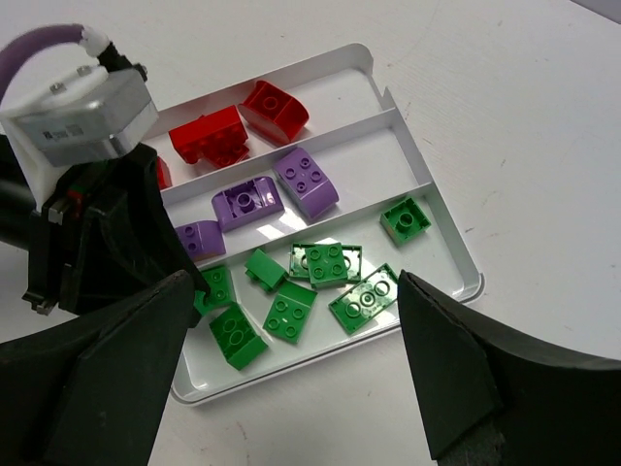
distance from camera to the white counter near column 543, row 117 (centimeters)	38.2
foreground pick, the red legos near column 209, row 135 vs the tray near column 336, row 91	red legos
deeper object, the purple legos near column 307, row 181 vs the spot at pixel column 443, row 311	purple legos near column 307, row 181
viewer distance to the spot at pixel column 501, row 183 (centimeters)	36.7
